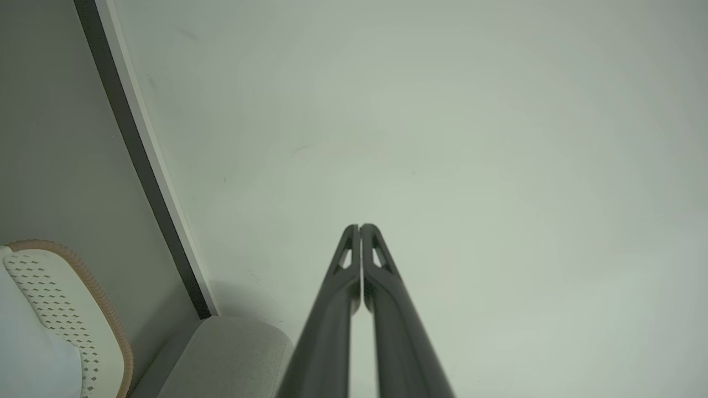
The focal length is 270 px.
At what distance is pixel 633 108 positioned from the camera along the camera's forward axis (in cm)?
49.8

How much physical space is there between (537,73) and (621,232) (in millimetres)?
474

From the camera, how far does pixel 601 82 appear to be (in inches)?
18.88

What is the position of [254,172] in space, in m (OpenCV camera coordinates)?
(-0.220, -0.084, 0.591)

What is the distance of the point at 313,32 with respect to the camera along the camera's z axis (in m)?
0.454

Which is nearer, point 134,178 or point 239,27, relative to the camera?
point 239,27

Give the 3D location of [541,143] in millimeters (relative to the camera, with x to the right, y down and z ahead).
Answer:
(381, -138, 542)

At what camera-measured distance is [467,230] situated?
0.656 metres

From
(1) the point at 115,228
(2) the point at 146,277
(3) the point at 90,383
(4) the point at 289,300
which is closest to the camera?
(3) the point at 90,383

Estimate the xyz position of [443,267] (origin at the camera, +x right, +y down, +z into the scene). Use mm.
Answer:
(237, 151, 716)

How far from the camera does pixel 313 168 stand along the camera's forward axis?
583mm

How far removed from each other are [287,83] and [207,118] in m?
0.182

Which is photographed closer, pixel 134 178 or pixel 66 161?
pixel 66 161

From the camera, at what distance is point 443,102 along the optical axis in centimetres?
50.9

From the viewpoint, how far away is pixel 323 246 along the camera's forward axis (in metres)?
0.689

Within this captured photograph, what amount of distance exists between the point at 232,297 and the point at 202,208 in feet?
1.013

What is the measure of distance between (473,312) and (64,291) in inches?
35.34

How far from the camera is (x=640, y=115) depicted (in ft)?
1.654

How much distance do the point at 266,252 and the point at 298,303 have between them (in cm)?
20.3

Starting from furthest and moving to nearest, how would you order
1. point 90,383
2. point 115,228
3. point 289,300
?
point 289,300 > point 115,228 > point 90,383

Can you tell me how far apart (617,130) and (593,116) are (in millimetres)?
66

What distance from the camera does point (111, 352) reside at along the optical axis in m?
0.400

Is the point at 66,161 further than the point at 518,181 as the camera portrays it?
No
